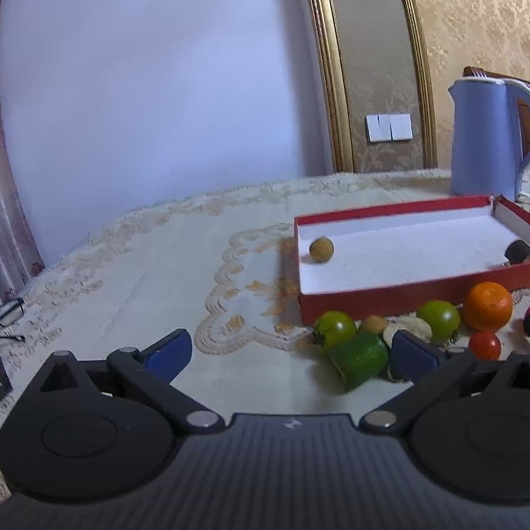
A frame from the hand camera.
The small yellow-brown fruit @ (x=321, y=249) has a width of 2.8 centimeters.
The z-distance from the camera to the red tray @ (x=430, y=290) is 23.3 centimeters.
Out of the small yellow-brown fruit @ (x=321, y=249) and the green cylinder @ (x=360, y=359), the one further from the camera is the small yellow-brown fruit.
